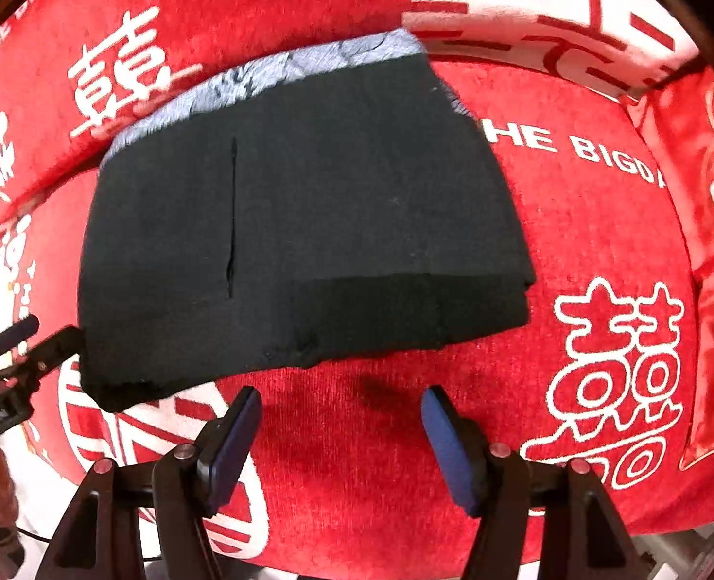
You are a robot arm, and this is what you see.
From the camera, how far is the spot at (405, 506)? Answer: Approximately 15.1 centimeters
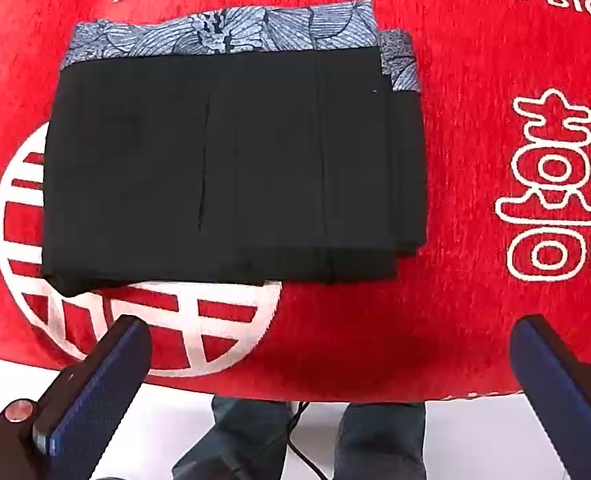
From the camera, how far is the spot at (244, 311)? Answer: Approximately 34.4 centimeters
